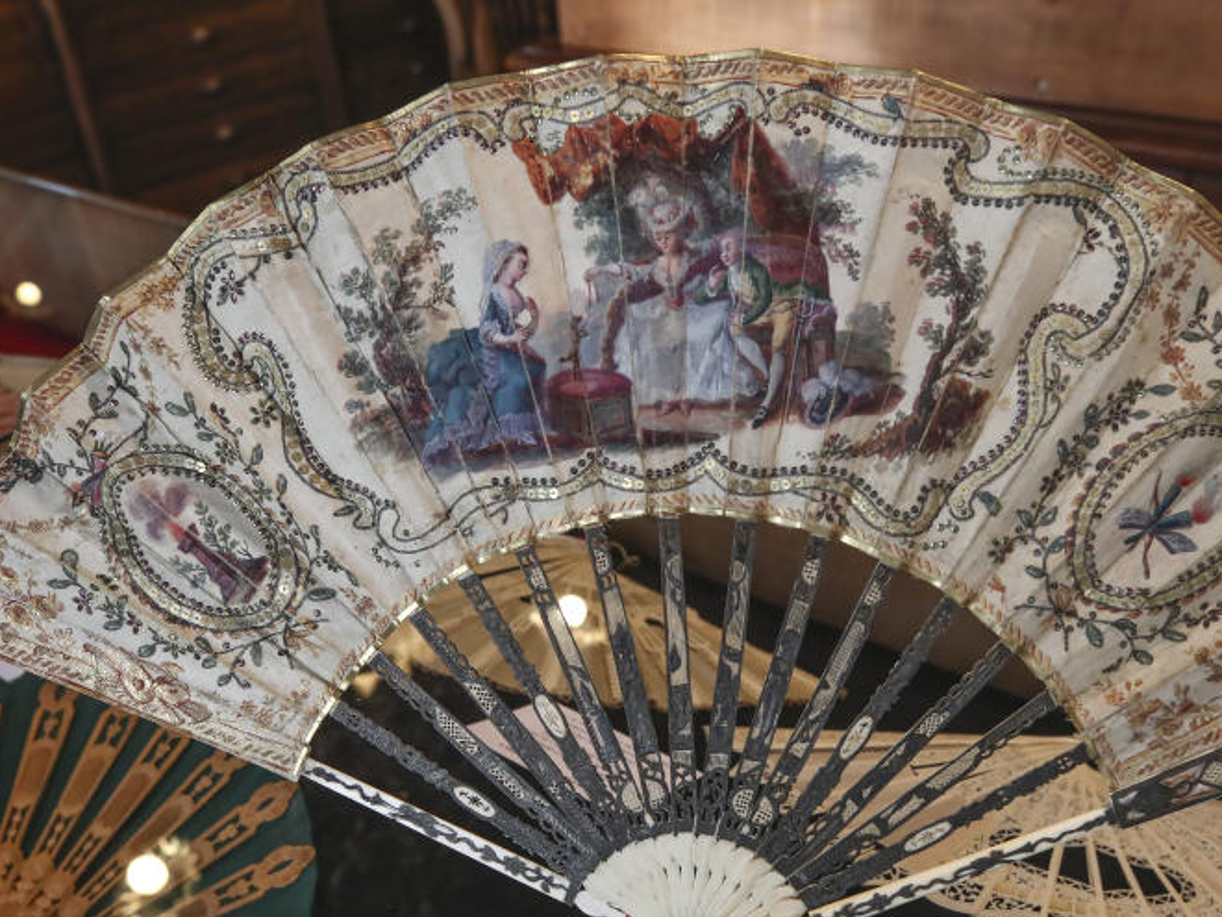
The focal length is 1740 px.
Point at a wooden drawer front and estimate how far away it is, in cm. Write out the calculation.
Position in the image: (204, 93)
Endpoints: (97, 119), (310, 67)
Size in the image = sqrt((310 - 97)^2 + (119 - 67)^2) = 219 px
True size: about 26.0 cm
Distance = focal length * true size / size in the image = 1740 * 26.0 / 219 = 206.6 cm
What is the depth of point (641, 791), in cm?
80.1
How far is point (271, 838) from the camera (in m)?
0.934
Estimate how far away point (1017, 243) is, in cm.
74.3
